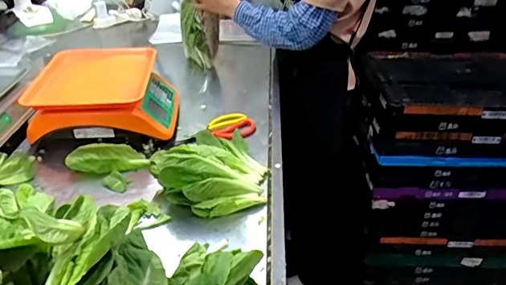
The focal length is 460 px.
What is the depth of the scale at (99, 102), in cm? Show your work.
Endpoints: (18, 102), (179, 97)
Actual span ≈ 35.3 cm
Span in the image = √((179 - 18)² + (102 - 97)²) = 161 px
Distance = focal length · actual span / span in the image = 460 · 35.3 / 161 = 100.9 cm
